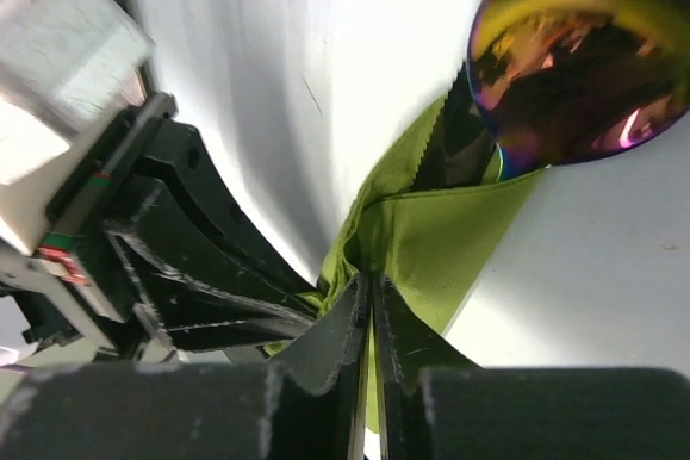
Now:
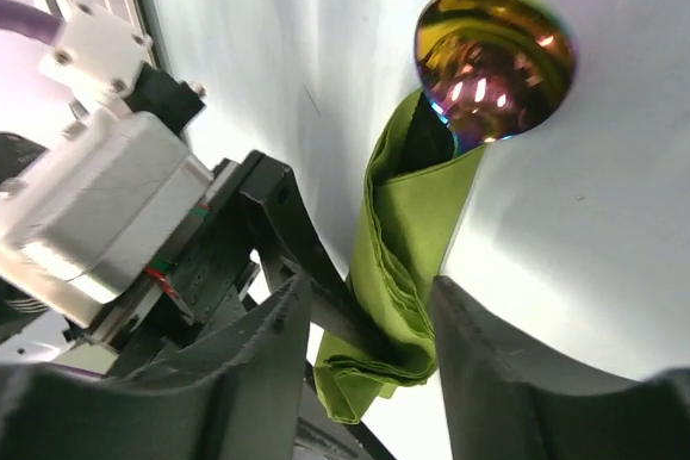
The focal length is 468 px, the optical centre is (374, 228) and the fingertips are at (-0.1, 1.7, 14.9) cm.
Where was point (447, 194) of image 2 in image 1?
[474, 227]
